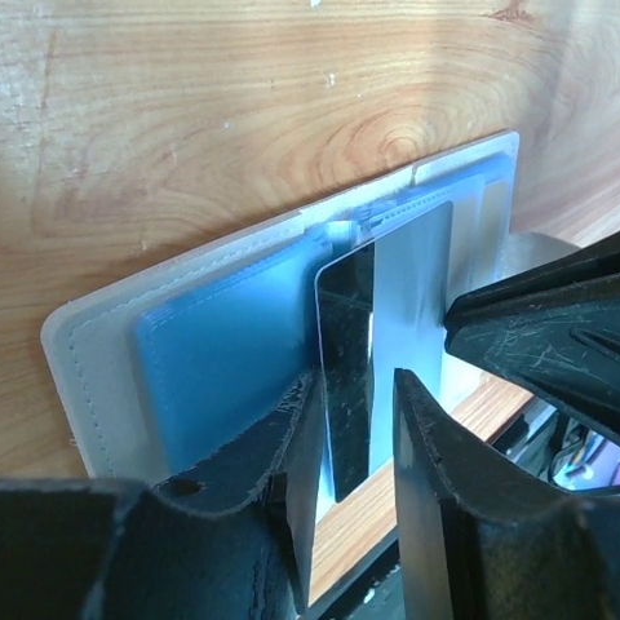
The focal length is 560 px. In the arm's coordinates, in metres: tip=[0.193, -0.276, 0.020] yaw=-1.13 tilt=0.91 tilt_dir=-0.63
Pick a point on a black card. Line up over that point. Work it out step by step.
Black card: pixel (346, 311)
Going straight down, the gripper lands at: (342, 371)
Error right in the image ≈ 0.002 m
Error up in the image ≈ 0.018 m
Image right, in the arm's axes = (cos(yaw), sin(yaw)) = (cos(-1.13), sin(-1.13)) = (0.427, -0.904)
Image up, in the arm's axes = (-sin(yaw), cos(yaw)) = (0.904, 0.427)
Move = error right * image right + error up * image up = 0.002 * (0.427, -0.904) + 0.018 * (0.904, 0.427) = (0.017, 0.006) m
Goal = tip + move = (0.193, -0.276) + (0.017, 0.006) = (0.210, -0.270) m
Distance to move = sqrt(0.017^2 + 0.006^2) = 0.018 m
Lined up to begin with (within 0.02 m)? 0.018 < 0.02, so yes
